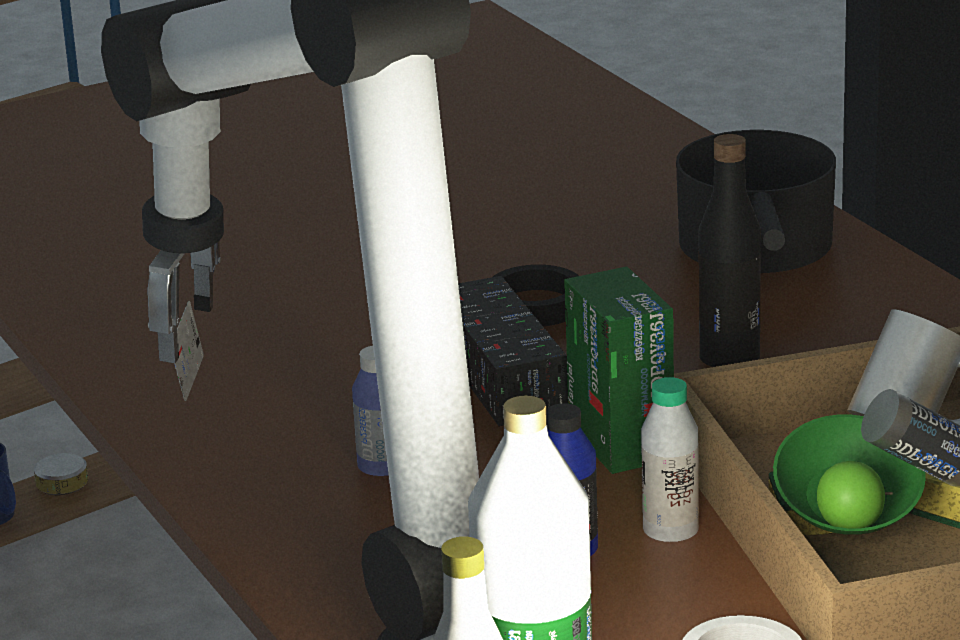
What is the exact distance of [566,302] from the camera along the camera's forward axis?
248.2 centimetres

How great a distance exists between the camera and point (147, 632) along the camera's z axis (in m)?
3.96

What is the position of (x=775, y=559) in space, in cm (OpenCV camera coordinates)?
(24.7, 20.1, 224.9)

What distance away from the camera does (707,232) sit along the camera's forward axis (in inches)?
101.83

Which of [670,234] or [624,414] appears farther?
[670,234]

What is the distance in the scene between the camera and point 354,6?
1.90 meters

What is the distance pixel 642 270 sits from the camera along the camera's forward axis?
2850 mm

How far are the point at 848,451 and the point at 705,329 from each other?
0.32m

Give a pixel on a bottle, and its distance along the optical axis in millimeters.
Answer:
(533, 532), 1921 millimeters

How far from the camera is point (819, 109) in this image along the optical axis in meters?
5.70

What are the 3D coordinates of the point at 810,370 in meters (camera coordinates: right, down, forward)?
(0.307, 0.047, 2.497)

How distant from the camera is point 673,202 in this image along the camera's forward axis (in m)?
3.01

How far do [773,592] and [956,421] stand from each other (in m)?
0.26

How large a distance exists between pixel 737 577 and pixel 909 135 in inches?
78.86

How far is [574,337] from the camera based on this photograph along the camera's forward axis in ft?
8.14

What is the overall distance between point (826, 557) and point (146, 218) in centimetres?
65.7

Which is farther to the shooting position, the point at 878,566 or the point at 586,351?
the point at 586,351

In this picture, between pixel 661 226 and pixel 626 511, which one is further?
pixel 661 226
